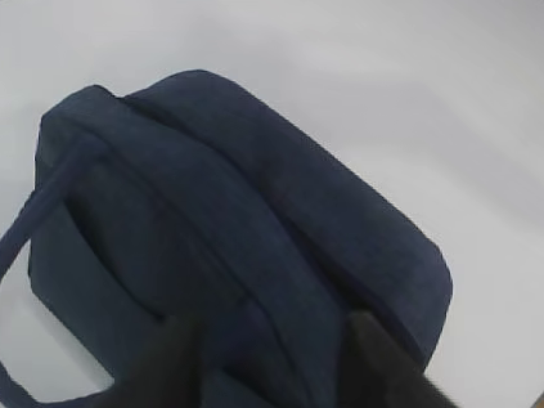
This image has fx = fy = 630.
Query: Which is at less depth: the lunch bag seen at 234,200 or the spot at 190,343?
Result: The spot at 190,343 is in front.
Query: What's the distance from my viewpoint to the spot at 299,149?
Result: Approximately 32.7 cm.
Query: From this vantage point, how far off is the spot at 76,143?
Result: It's about 28.7 cm away.
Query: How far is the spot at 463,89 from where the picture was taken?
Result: 70.6 cm, roughly.
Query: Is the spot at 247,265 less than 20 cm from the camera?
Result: No
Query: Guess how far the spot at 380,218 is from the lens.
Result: Looks like 31.6 cm.
